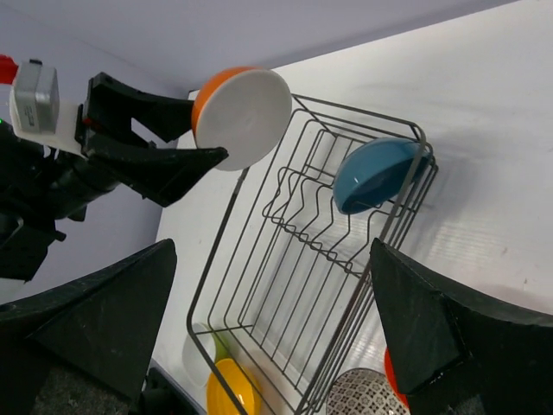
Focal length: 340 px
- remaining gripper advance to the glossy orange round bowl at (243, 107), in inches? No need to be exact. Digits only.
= 8
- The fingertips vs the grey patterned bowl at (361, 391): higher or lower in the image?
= higher
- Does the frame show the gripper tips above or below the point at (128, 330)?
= above
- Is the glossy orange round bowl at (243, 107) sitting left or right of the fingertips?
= left
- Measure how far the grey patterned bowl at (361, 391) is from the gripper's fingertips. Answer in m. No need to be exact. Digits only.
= 0.33
